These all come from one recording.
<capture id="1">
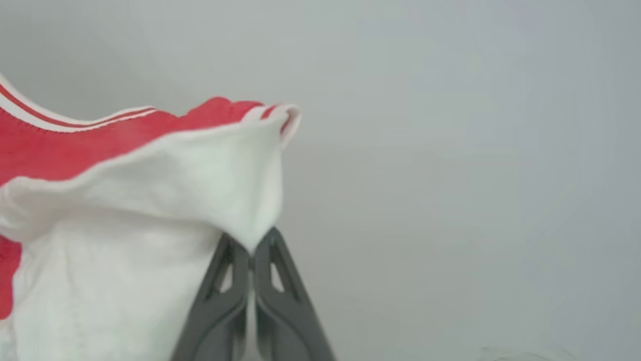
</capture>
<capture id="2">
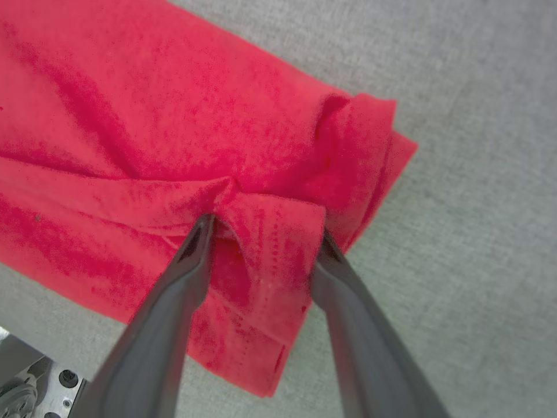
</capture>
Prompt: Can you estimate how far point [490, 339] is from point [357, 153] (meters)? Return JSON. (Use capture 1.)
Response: {"result_m": 0.261}

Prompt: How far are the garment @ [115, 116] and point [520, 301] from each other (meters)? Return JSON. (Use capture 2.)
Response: {"result_m": 0.176}

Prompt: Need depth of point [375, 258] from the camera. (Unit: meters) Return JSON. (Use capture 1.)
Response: {"result_m": 0.461}

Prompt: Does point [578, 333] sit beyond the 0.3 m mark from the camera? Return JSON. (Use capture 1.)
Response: {"result": true}

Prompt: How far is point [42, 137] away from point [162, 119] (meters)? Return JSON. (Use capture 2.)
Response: {"result_m": 0.055}

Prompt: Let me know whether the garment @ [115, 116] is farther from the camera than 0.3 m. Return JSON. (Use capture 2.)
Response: {"result": false}

